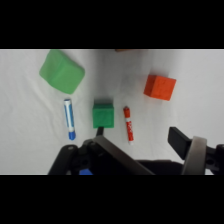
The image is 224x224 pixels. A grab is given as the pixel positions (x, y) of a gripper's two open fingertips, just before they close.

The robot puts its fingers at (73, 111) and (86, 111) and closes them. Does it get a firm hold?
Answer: No

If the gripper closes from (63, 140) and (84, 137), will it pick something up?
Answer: No

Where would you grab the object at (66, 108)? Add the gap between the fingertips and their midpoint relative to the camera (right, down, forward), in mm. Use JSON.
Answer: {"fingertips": [[63, 120], [77, 119]], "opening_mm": 39, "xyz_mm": [-123, 20, 356]}

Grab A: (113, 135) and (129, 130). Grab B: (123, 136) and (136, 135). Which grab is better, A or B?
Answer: B

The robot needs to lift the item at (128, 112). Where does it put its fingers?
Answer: [[122, 127], [134, 125]]

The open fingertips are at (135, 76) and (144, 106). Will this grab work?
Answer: No

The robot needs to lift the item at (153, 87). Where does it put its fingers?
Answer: [[152, 102], [162, 72]]

